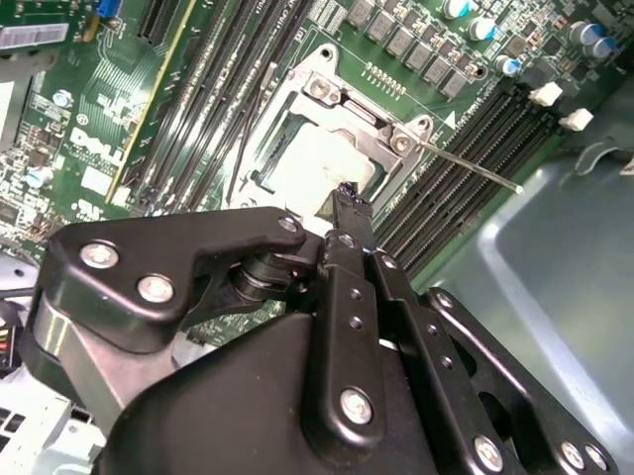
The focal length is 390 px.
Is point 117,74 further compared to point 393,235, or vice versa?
point 393,235

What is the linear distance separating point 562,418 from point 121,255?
104 millimetres

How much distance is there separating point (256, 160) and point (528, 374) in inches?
5.75

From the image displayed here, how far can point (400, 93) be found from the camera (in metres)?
0.18

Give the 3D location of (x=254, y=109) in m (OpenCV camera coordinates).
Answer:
(-0.029, -0.059, 0.183)

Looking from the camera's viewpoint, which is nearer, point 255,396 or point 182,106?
point 255,396

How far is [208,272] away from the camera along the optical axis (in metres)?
0.09

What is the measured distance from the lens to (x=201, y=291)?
0.319ft

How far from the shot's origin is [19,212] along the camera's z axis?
0.21 meters

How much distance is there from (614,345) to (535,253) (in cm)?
5.8

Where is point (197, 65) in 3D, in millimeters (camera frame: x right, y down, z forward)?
(-52, -74, 170)

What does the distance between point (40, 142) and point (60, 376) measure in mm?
163

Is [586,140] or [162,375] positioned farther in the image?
[586,140]

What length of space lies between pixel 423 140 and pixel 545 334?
0.10 m

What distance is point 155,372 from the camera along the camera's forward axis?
2.60 inches

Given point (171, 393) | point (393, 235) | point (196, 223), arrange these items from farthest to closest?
point (393, 235) > point (196, 223) > point (171, 393)

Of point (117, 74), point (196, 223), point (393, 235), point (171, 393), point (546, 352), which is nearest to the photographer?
point (171, 393)

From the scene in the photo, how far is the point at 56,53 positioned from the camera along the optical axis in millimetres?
151

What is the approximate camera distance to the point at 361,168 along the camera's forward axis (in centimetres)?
19.1

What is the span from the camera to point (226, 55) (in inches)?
6.69

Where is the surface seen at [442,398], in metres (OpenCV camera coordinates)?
(0.024, 0.031, 0.074)

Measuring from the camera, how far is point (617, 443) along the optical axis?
4.52 inches

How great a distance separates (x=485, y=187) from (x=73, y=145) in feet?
0.69
